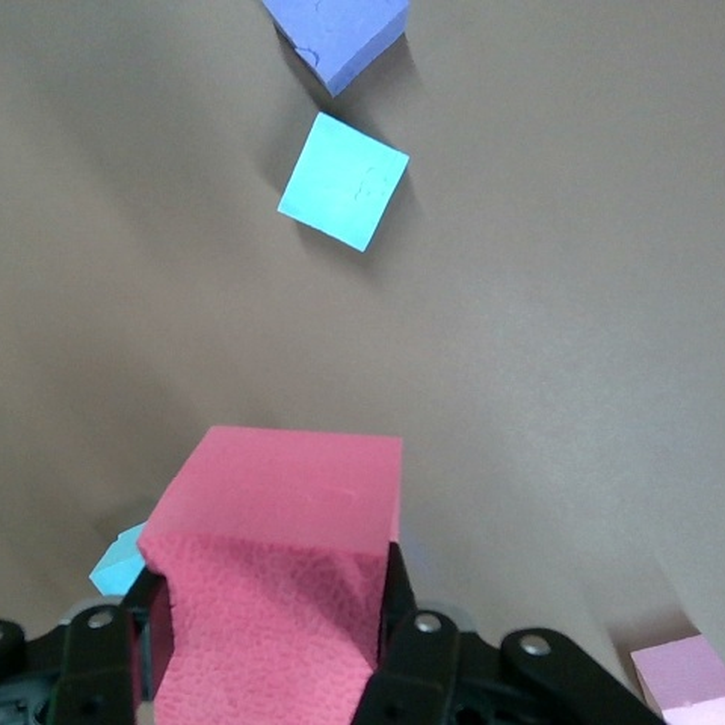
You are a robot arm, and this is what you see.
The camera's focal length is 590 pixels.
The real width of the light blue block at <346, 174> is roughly 5.7 centimetres.
